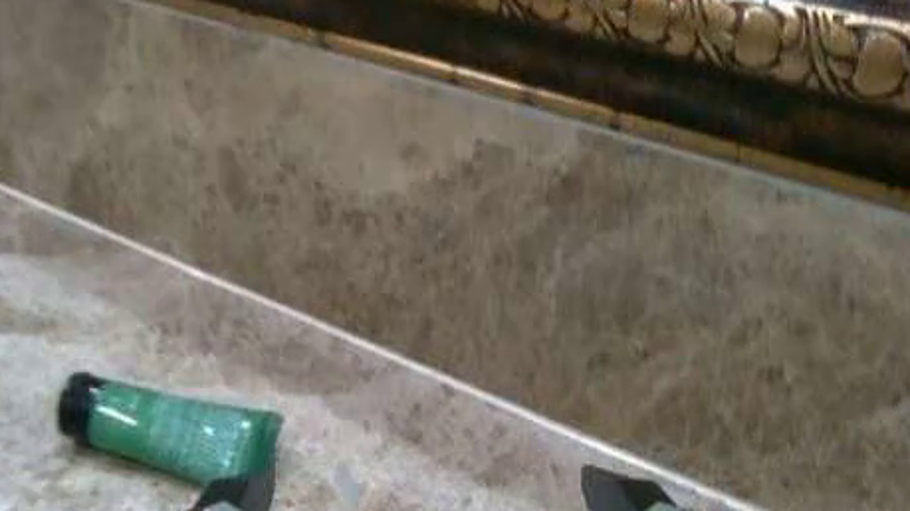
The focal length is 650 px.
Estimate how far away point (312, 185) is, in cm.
35.7
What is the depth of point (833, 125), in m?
0.244
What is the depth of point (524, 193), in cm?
30.8
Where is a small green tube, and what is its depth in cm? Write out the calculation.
Pixel: (169, 424)
Opposite edges: (56, 412), (275, 457)
Apparent span = √((275 − 56)² + (457 − 412)²) = 224 px
Physical span ≈ 10.2 cm
Distance from the camera = focal length × physical span ÷ apparent span = 650 × 10.2 ÷ 224 = 29.6 cm
